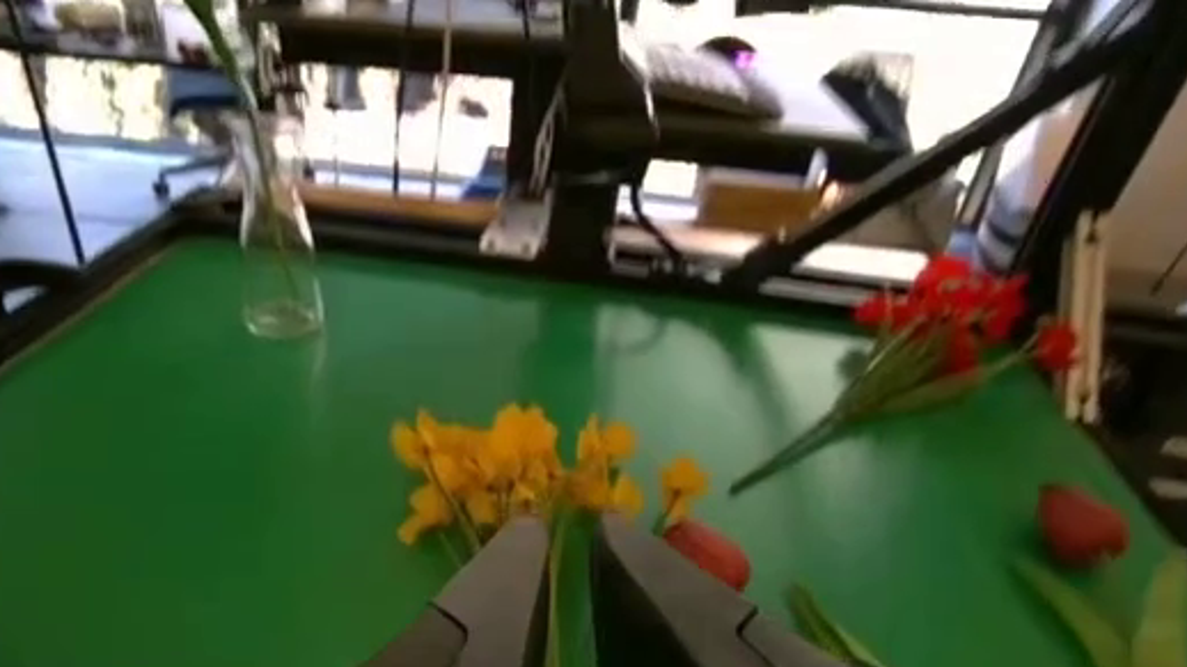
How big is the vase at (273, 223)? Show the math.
True size: about 15.0 cm
Opposite edges: (263, 113), (285, 338)
Apparent size = sqrt((285 - 263)^2 + (338 - 113)^2) = 226 px
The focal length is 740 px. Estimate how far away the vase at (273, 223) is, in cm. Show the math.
Distance = focal length * true size / apparent size = 740 * 15.0 / 226 = 49.1 cm
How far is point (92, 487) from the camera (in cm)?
39.2
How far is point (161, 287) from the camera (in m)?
0.578
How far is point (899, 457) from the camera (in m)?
0.459
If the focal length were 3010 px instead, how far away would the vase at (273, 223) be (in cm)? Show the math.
Distance = focal length * true size / apparent size = 3010 * 15.0 / 226 = 199.8 cm
